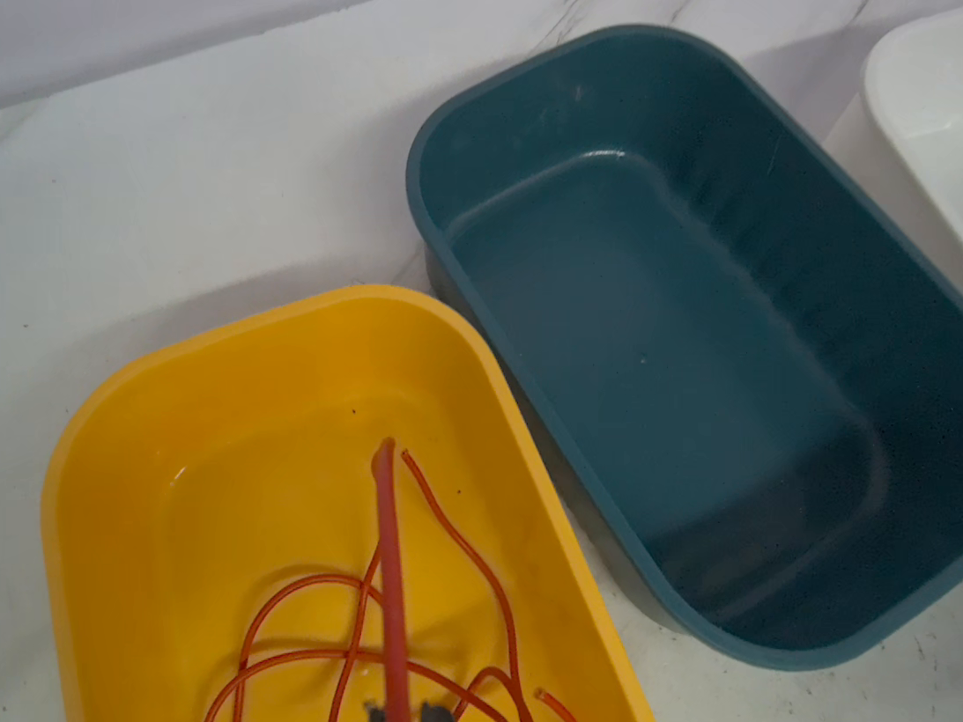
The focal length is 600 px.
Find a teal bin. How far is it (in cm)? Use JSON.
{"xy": [784, 409], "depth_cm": 27.6}
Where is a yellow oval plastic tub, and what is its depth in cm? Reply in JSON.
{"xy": [209, 494], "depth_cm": 26.0}
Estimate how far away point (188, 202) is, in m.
0.319
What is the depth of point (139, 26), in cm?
36.7
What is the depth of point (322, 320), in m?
0.229
